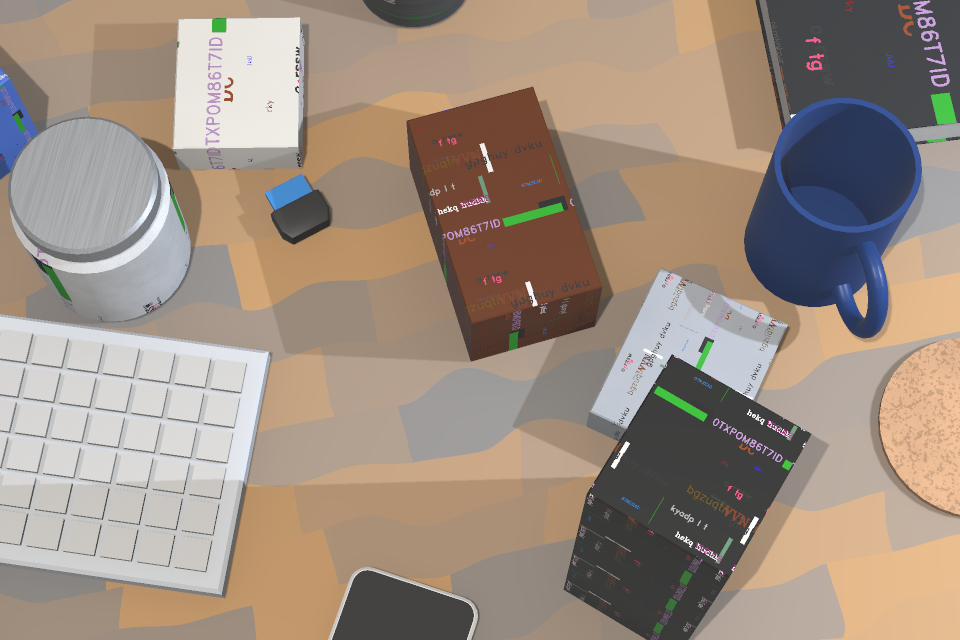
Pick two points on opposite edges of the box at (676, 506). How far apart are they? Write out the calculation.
Actual size ≈ 6.5 cm
Opposite edges: (605, 465), (746, 546)
Size in the image = √((746 − 605)² + (546 − 465)²) = 163 px
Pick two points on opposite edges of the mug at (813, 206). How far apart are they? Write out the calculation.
Actual size ≈ 7.3 cm
Opposite edges: (758, 192), (896, 227)
Size in the image = √((896 − 758)² + (227 − 192)²) = 142 px
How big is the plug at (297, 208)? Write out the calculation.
Actual size ≈ 3.0 cm
Opposite edges: (273, 221), (322, 196)
Size in the image = √((322 − 273)² + (221 − 196)²) = 55 px
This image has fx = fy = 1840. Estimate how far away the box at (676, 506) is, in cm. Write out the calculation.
Depth = focal length × actual size ÷ size in the image = 1840 × 6.5 ÷ 163 = 73.4 cm
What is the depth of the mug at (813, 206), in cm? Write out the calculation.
Depth = focal length × actual size ÷ size in the image = 1840 × 7.3 ÷ 142 = 94.6 cm
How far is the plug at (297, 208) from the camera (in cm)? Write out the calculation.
Depth = focal length × actual size ÷ size in the image = 1840 × 3.0 ÷ 55 = 100.4 cm
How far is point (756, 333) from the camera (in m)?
0.95
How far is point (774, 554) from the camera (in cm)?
94.1
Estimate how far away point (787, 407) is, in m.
0.97
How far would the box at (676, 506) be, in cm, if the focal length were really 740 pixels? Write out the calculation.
Depth = focal length × actual size ÷ size in the image = 740 × 6.5 ÷ 163 = 29.5 cm
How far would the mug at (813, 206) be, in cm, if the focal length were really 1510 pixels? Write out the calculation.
Depth = focal length × actual size ÷ size in the image = 1510 × 7.3 ÷ 142 = 77.6 cm
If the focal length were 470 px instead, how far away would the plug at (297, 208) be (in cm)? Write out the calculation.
Depth = focal length × actual size ÷ size in the image = 470 × 3.0 ÷ 55 = 25.6 cm
